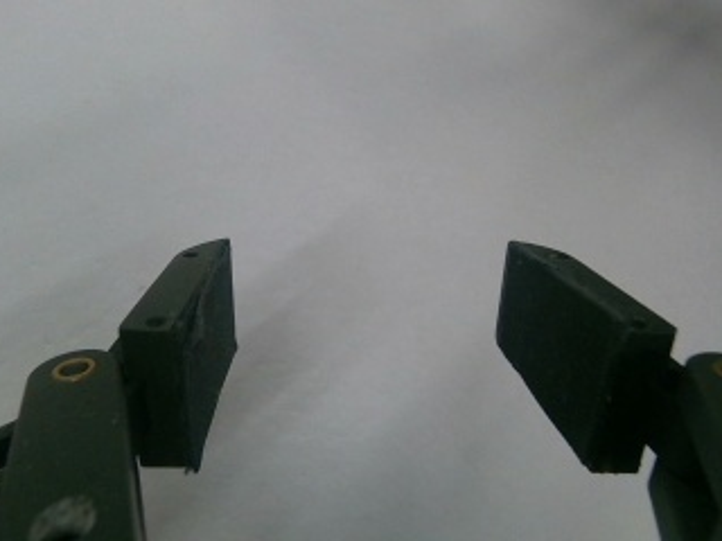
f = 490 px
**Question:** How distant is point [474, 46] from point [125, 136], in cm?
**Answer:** 15.8

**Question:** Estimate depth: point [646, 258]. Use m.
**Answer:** 0.206

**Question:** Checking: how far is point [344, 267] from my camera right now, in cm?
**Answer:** 15.7

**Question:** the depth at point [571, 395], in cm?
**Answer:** 8.4

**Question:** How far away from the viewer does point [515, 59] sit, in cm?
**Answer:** 23.1

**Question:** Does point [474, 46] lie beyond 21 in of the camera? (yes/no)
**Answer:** No

